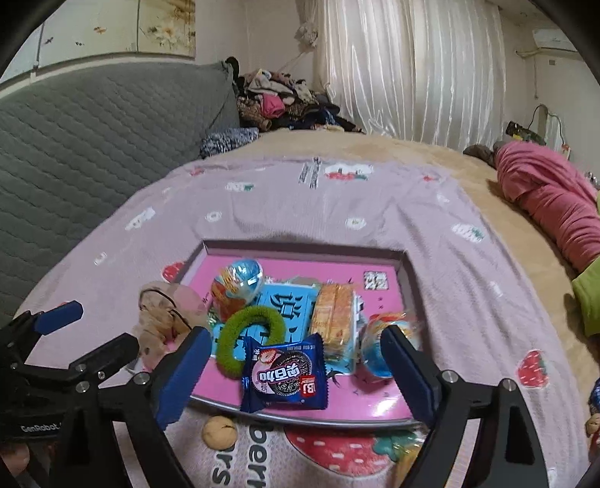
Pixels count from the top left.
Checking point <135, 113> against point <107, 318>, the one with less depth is point <107, 318>.
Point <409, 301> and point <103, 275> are fifty centimetres apart.
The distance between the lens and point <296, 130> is one hundred forty-seven centimetres.
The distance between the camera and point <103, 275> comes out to thirty-two centimetres.
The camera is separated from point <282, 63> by one hundred ninety-four centimetres.
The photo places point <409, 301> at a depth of twenty-six centimetres.
